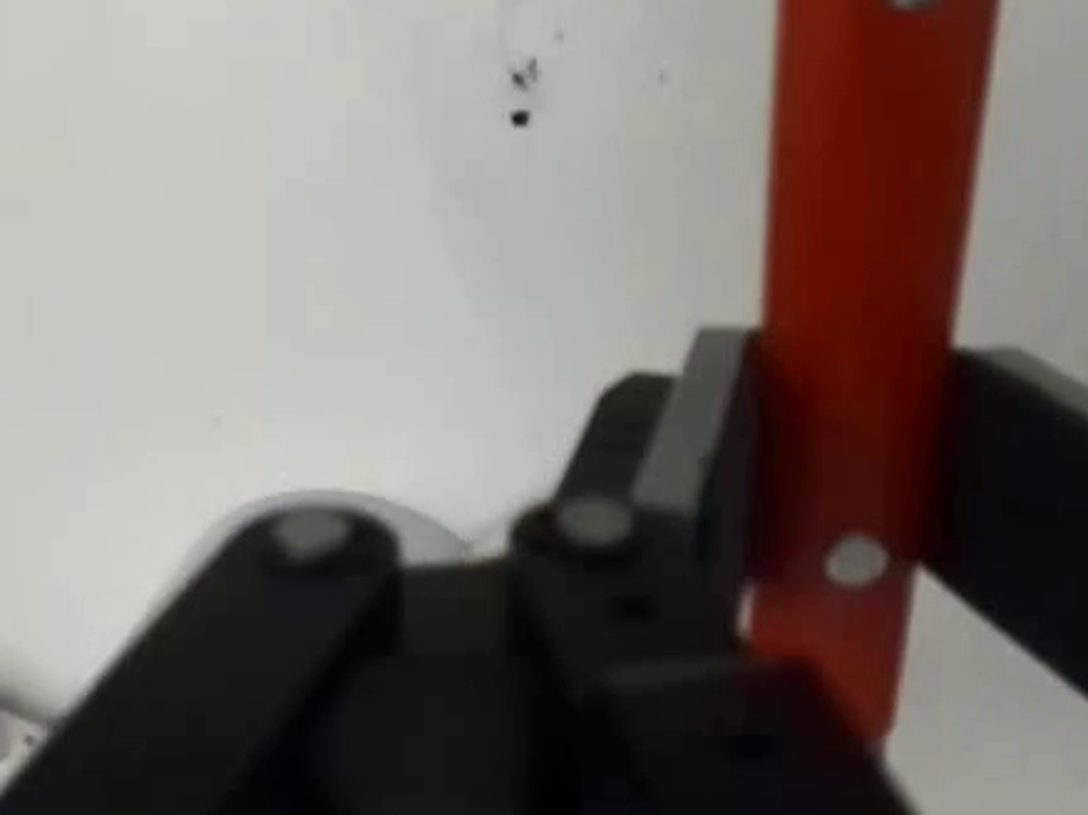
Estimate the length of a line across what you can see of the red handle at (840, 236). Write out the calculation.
Real span ≈ 1.6 cm
Edges: (767, 228), (964, 252)
Span in the image = √((964 − 767)² + (252 − 228)²) = 198 px
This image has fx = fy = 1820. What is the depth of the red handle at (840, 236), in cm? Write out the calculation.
Distance from the camera = focal length × real span ÷ span in the image = 1820 × 1.6 ÷ 198 = 14.7 cm
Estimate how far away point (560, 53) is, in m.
0.320
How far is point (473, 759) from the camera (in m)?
0.116
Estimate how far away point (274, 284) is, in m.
0.347
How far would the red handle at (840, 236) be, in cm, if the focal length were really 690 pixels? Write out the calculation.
Distance from the camera = focal length × real span ÷ span in the image = 690 × 1.6 ÷ 198 = 5.6 cm
